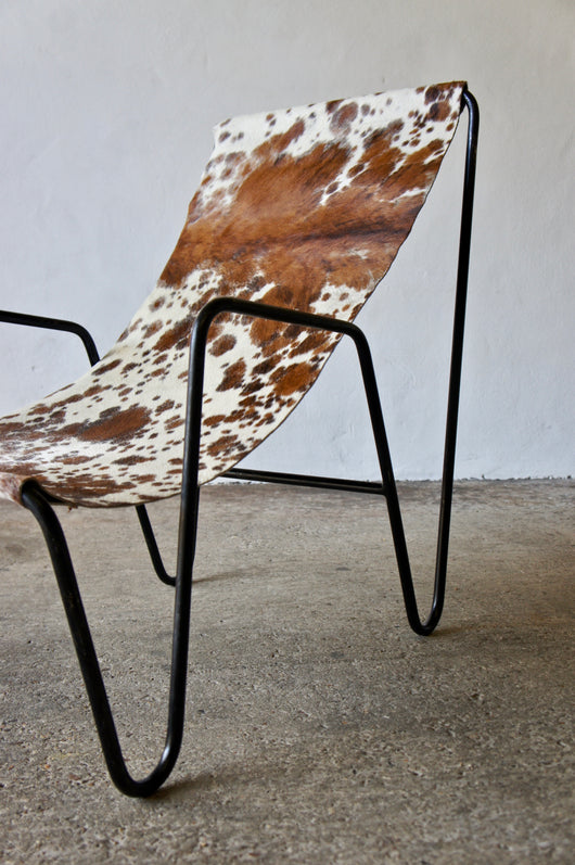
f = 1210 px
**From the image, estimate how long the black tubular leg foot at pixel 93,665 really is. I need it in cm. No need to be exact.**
Roughly 38 cm.

